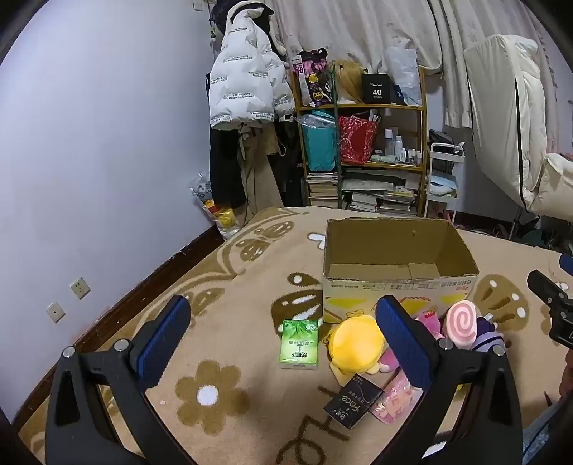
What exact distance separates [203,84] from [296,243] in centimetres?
124.9

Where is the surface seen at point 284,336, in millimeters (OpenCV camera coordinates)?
(2, 148, 294)

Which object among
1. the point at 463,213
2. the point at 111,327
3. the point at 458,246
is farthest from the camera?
the point at 463,213

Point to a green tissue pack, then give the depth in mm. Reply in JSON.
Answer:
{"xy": [297, 343], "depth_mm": 283}

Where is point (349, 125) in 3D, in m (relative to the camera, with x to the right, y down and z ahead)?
(0.338, -0.553, 1.000)

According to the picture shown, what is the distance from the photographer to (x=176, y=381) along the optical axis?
0.256 metres

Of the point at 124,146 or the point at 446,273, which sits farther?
the point at 124,146

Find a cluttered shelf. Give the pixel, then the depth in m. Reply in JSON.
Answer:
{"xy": [361, 142], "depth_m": 1.026}

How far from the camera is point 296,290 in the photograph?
0.399 metres

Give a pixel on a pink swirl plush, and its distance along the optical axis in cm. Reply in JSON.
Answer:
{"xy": [460, 324], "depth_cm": 22.2}

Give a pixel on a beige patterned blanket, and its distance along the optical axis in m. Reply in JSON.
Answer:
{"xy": [229, 293], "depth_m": 0.413}

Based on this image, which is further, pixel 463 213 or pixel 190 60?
pixel 463 213

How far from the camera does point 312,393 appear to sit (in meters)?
0.238

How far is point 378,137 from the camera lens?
111.3 centimetres

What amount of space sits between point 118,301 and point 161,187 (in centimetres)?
68.0

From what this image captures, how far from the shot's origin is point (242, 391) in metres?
0.247

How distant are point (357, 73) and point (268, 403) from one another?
1293 mm

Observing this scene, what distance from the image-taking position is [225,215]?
1.273 m

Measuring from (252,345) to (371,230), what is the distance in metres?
0.281

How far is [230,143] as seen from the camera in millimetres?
1067

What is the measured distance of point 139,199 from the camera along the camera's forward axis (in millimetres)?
966

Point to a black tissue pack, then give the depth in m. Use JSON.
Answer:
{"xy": [352, 400], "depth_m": 0.197}

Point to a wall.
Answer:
(89, 161)
